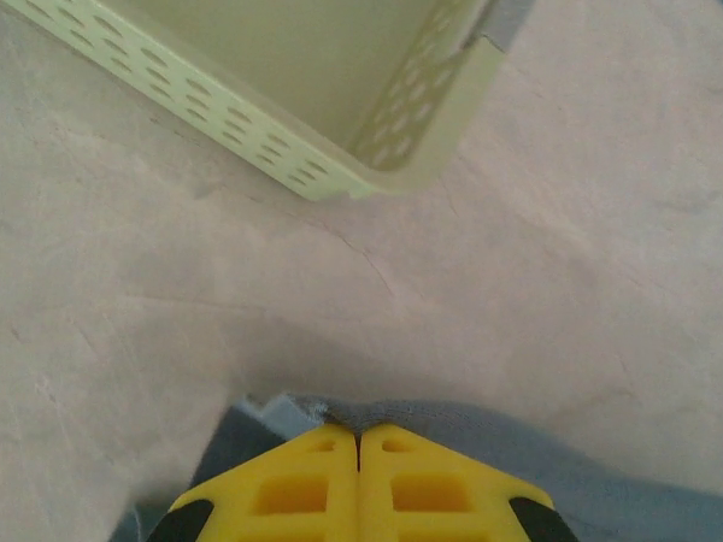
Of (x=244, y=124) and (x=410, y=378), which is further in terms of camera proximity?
(x=410, y=378)

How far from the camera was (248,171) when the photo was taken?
0.205 meters

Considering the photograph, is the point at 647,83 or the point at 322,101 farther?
the point at 647,83

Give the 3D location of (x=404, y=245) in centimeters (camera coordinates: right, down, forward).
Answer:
(2.1, -1.3, 23.2)

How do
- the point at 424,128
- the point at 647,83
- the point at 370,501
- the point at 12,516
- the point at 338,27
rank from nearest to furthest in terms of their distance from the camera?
the point at 370,501
the point at 424,128
the point at 12,516
the point at 338,27
the point at 647,83

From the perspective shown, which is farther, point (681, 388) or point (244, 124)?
point (681, 388)

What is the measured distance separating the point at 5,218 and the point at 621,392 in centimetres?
32.3

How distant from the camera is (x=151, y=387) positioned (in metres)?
0.191

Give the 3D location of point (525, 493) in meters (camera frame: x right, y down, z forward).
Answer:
(0.022, 0.030, 0.064)

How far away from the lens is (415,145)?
144 mm

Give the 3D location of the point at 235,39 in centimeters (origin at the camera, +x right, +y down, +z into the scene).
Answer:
(-5.4, -10.0, 20.1)

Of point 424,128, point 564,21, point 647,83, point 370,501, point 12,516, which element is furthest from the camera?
point 647,83

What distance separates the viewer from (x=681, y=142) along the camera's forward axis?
304mm

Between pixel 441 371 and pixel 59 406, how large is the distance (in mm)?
168

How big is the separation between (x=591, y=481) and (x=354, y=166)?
0.774 ft

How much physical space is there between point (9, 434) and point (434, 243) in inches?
7.68

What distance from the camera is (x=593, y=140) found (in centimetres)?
27.7

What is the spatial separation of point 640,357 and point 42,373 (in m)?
0.314

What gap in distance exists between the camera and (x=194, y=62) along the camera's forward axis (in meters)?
0.119

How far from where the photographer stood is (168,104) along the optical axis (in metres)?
0.180

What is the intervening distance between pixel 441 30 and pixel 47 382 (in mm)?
209

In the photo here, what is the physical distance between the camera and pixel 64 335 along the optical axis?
0.180m

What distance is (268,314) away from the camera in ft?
0.684
